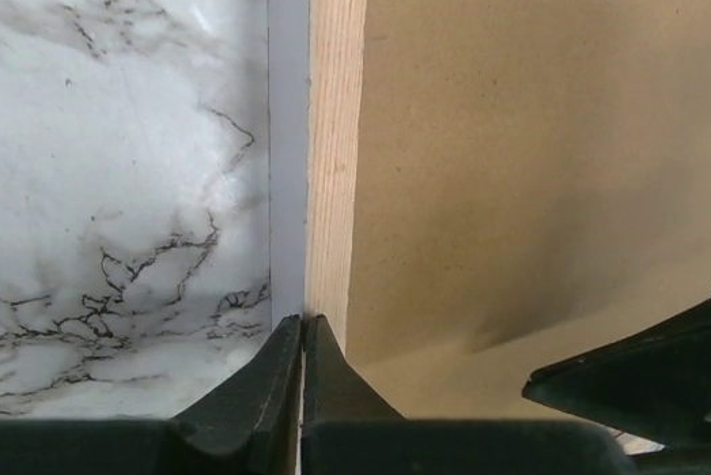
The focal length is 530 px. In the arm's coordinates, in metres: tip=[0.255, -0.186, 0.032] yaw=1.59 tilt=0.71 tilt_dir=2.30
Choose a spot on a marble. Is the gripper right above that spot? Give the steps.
Marble: pixel (82, 268)
Where the gripper would land: (277, 304)
Error right in the image ≈ -0.051 m
Error up in the image ≈ 0.024 m
Image right, in the arm's axes = (cos(yaw), sin(yaw)) = (cos(1.59), sin(1.59)) = (-0.019, 1.000)
Image up, in the arm's axes = (-sin(yaw), cos(yaw)) = (-1.000, -0.019)
Move = error right × image right + error up × image up = -0.051 × (-0.019, 1.000) + 0.024 × (-1.000, -0.019) = (-0.023, -0.051) m
Goal = tip + move = (0.255, -0.186) + (-0.023, -0.051) = (0.232, -0.237) m
Distance to move = √((-0.023)² + (-0.051)²) = 0.056 m
Lined up (within 0.02 m)? 0.056 ≥ 0.02, so no
